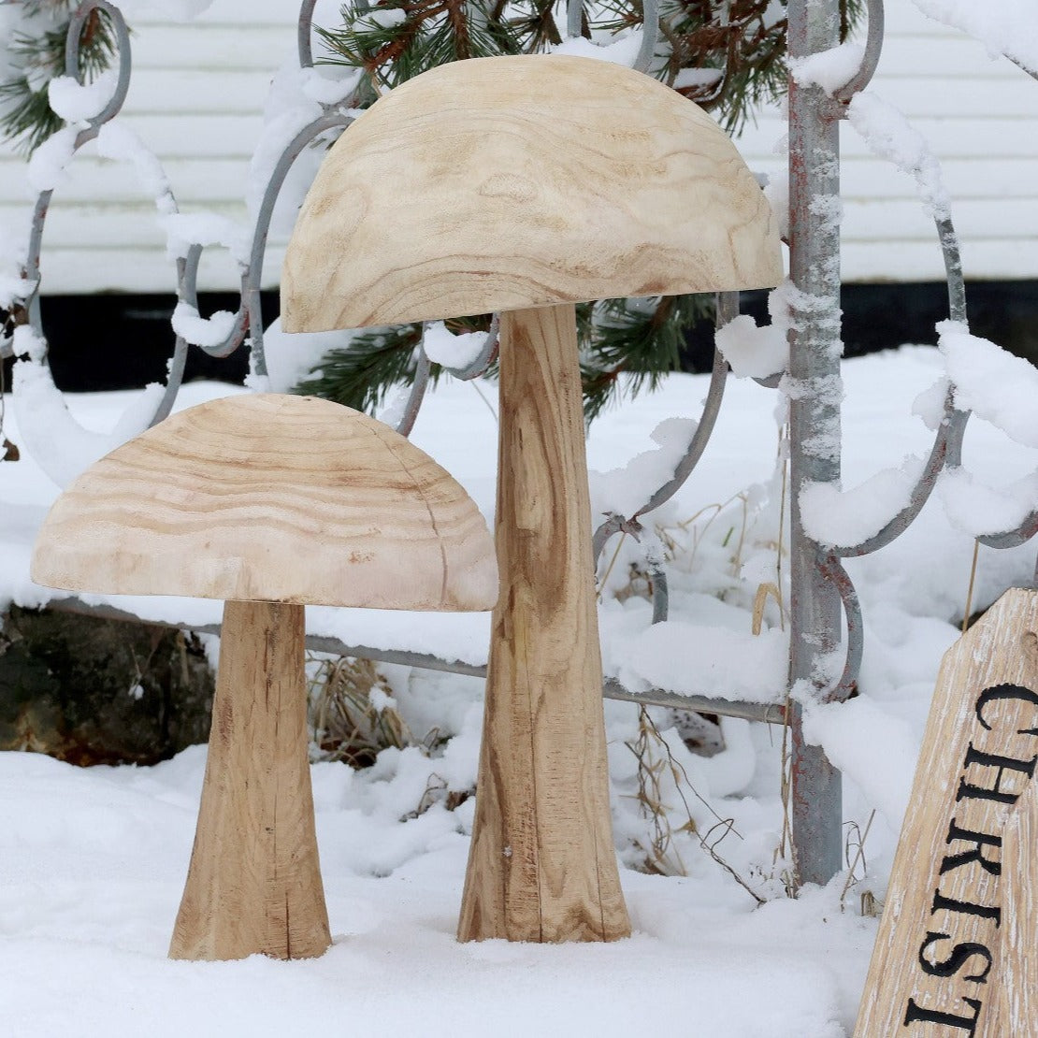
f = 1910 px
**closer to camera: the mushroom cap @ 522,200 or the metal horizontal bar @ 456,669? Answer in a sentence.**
Of the mushroom cap @ 522,200 and the metal horizontal bar @ 456,669, the lower depth value goes to the mushroom cap.

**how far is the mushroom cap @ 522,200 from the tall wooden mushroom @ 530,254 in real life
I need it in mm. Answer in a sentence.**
The mushroom cap @ 522,200 lies at a distance from the tall wooden mushroom @ 530,254 of about 29 millimeters.

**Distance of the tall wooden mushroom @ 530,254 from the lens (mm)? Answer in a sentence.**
Relative to the camera, the tall wooden mushroom @ 530,254 sits at a depth of 952 millimeters.

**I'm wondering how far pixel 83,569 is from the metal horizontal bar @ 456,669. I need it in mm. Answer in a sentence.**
Pixel 83,569 lies at a distance from the metal horizontal bar @ 456,669 of about 504 millimeters.

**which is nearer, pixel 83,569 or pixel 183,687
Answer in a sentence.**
The nearer to the camera, of pixel 83,569 and pixel 183,687, is pixel 83,569.

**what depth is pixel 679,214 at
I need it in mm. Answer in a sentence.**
From the lens, pixel 679,214 is about 973 millimeters away.

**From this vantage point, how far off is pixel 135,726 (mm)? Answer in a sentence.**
Looking through the camera, pixel 135,726 is about 1639 millimeters away.

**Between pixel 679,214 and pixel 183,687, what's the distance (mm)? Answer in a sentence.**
Pixel 679,214 and pixel 183,687 are 851 millimeters apart.

